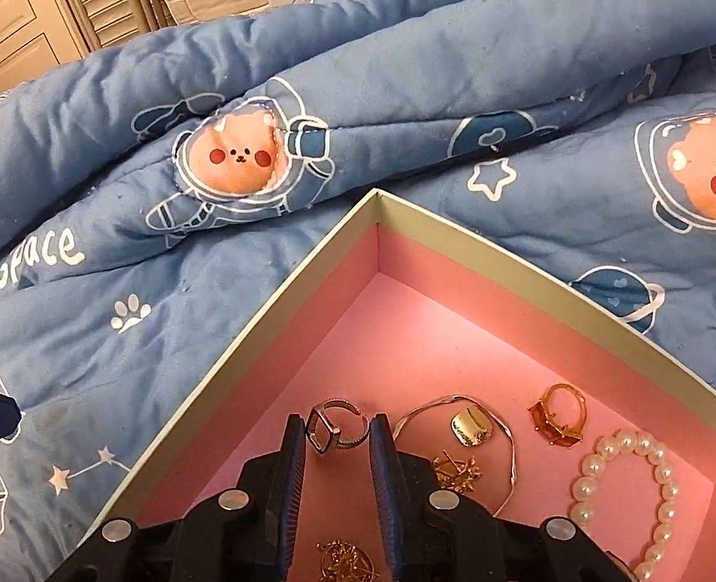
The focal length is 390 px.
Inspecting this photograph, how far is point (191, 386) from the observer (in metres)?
0.141

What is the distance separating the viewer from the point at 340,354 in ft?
0.492

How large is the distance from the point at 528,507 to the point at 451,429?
4.3 cm

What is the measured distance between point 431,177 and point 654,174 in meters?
0.100

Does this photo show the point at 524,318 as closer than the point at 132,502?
No

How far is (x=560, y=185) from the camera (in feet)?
0.462

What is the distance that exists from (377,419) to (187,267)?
0.114 meters

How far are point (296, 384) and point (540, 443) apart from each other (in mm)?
96

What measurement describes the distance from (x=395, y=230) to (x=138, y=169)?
0.120 metres

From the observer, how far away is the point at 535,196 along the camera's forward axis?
147mm

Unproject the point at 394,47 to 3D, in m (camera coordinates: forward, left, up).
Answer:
(0.129, -0.015, 0.095)

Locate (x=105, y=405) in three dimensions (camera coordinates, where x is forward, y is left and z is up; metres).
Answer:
(0.134, 0.107, -0.047)

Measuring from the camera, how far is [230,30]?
0.150 metres

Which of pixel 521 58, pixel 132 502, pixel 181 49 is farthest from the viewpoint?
pixel 181 49

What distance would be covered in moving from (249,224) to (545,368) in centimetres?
14.6

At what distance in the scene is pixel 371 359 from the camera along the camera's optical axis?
0.148m

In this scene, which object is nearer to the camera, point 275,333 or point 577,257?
point 275,333

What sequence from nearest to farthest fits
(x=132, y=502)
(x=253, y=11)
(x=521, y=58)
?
(x=132, y=502) → (x=521, y=58) → (x=253, y=11)

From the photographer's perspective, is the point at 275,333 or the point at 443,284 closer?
the point at 275,333

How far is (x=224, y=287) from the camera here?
0.162m

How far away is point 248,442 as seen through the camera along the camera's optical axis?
0.435 ft

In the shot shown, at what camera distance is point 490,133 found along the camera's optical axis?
0.142 meters

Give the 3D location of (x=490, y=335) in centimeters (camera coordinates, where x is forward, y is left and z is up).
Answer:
(15.0, -5.4, -1.7)
